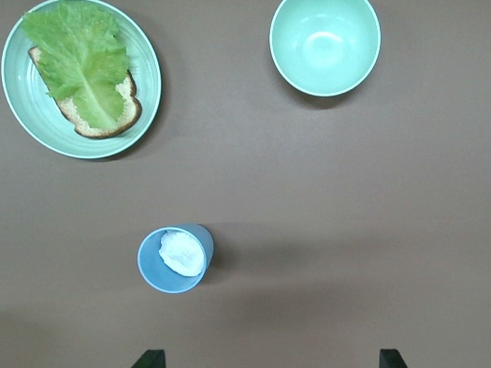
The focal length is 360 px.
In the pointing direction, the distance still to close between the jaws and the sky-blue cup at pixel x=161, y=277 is 286 millimeters.
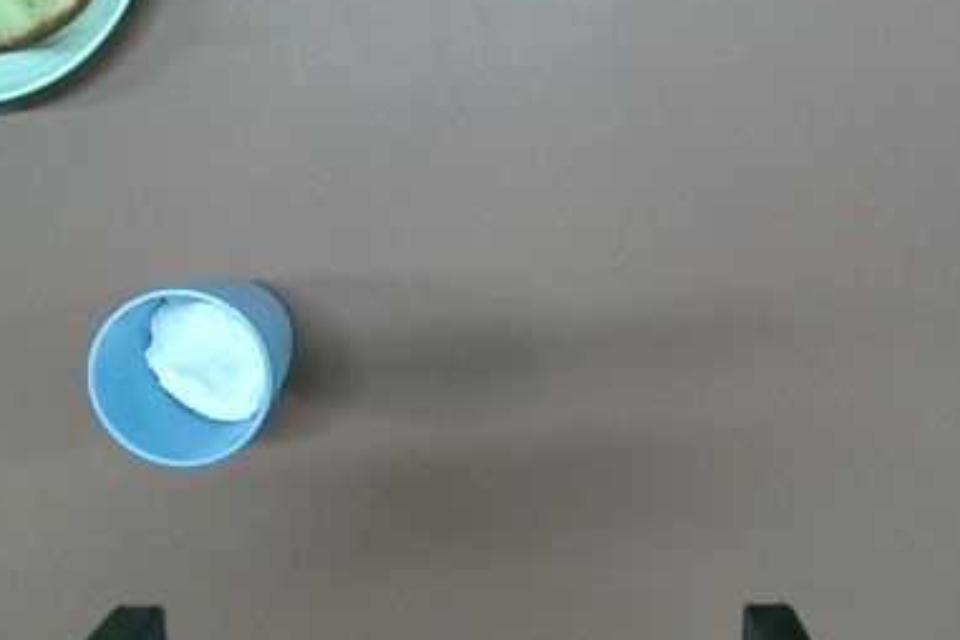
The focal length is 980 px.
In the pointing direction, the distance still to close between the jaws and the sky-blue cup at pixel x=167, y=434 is 286 millimeters.
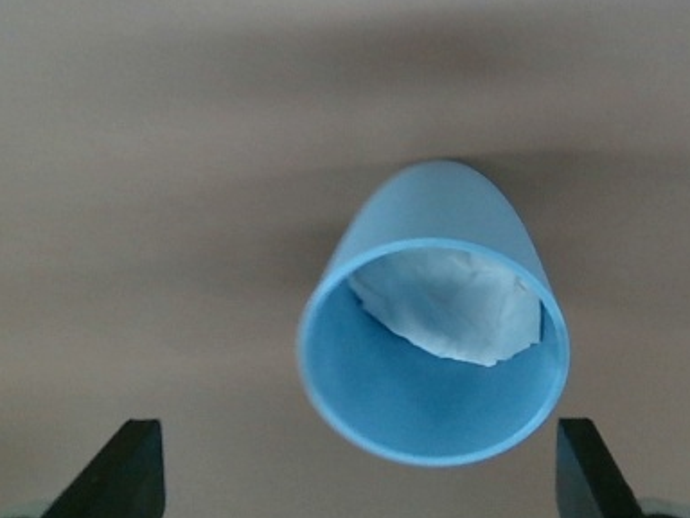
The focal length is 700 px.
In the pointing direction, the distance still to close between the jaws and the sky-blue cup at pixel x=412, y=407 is 71 millimeters.
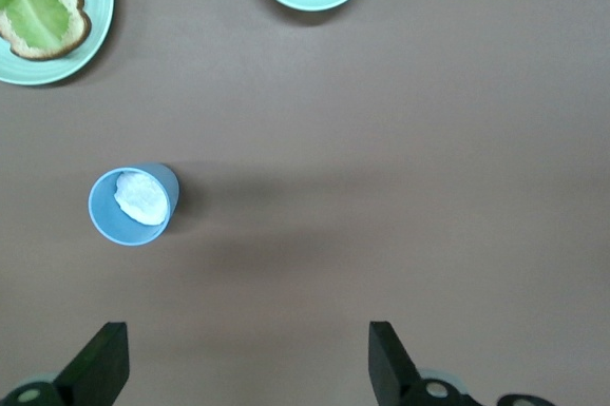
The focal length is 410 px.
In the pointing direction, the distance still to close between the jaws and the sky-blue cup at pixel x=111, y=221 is 265 millimeters.
